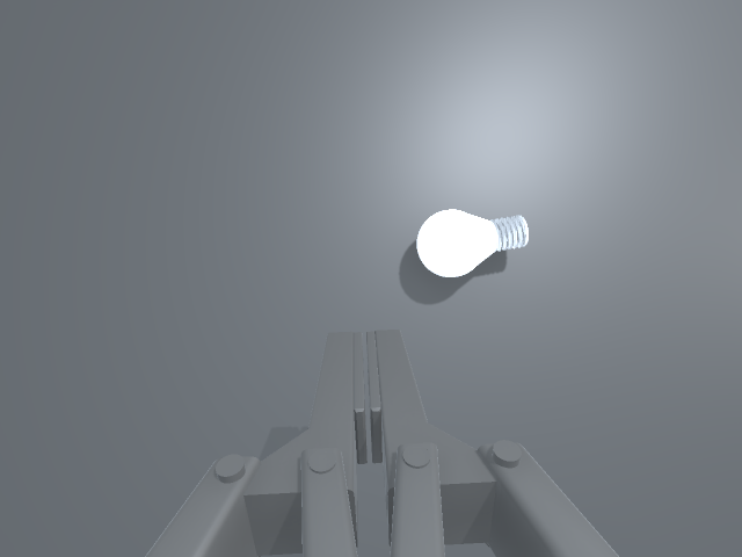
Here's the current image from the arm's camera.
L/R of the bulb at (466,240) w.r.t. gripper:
Right.
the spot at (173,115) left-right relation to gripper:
Left.
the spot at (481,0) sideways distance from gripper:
Right by 2.1 inches.
